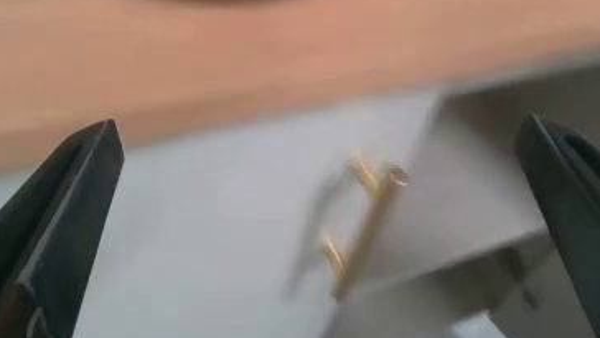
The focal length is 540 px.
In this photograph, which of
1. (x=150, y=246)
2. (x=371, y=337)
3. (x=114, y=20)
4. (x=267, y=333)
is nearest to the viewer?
(x=114, y=20)

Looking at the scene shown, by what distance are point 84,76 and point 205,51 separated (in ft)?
0.138

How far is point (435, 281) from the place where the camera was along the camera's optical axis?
2.747 feet

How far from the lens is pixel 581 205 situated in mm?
103

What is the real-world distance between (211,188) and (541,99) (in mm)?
544

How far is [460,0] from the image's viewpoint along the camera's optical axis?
0.791 ft

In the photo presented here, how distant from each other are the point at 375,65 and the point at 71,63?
0.351 ft

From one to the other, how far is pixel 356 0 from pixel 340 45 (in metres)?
0.035

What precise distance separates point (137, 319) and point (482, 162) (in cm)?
47.7

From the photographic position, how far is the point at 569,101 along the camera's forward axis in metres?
0.627

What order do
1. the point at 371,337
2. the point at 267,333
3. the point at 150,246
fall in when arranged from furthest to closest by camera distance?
1. the point at 371,337
2. the point at 267,333
3. the point at 150,246

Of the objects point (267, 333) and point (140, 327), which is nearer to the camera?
point (140, 327)

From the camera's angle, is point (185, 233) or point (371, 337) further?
point (371, 337)

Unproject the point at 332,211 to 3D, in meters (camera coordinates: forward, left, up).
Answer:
(0.324, -0.019, -0.026)

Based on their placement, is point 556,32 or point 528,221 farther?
point 528,221

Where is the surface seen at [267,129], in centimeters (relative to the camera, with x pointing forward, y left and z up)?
(22.5, 1.4, 1.6)

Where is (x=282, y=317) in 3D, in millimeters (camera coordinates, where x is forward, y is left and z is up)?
(451, 15, -124)

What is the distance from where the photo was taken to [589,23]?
245 millimetres

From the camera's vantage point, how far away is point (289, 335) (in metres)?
0.503

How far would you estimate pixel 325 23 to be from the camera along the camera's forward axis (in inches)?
8.41

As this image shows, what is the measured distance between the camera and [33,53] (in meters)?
0.175

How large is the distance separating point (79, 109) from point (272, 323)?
13.13 inches

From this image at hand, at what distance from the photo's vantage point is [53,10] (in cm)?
19.3
